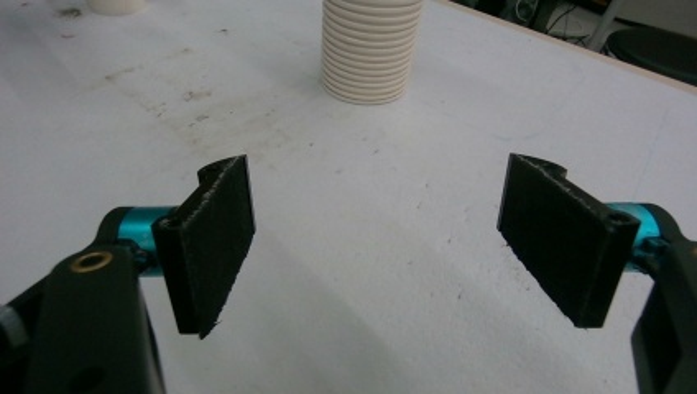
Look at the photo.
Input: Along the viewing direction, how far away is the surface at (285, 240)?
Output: That's 19.0 cm.
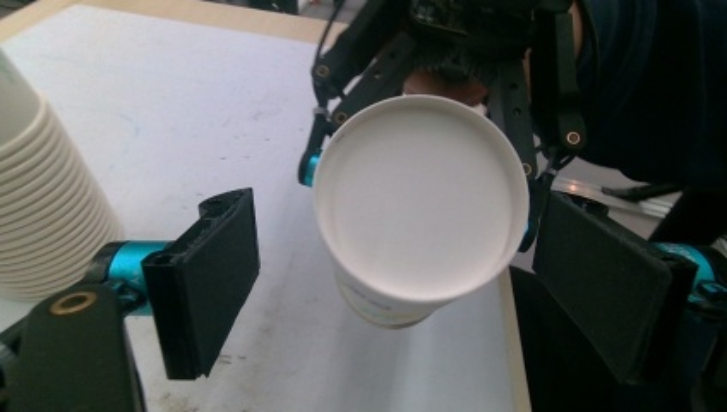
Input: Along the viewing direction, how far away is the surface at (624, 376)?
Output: That's 7.2 cm.
